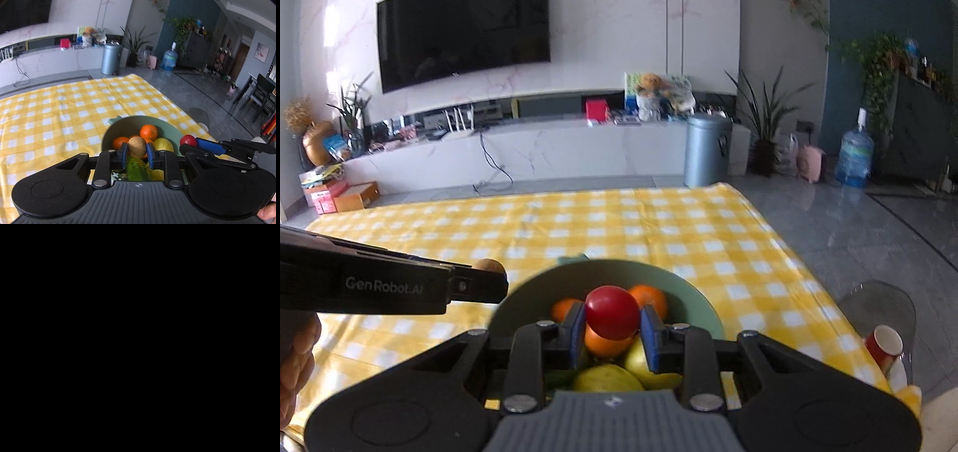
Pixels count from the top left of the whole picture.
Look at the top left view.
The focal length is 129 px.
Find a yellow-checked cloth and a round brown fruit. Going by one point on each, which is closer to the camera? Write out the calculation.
Yellow-checked cloth: at (69, 106), depth ≈ 38.8 cm
Round brown fruit: at (137, 149), depth ≈ 14.7 cm
Depths: 14.7 < 38.8
Closer to the camera: round brown fruit
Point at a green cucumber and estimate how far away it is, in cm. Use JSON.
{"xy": [137, 169], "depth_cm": 19.5}
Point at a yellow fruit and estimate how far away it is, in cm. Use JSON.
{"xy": [163, 145], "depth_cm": 28.2}
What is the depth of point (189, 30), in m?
2.08
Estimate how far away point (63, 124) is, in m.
0.33
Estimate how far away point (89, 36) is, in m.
1.42
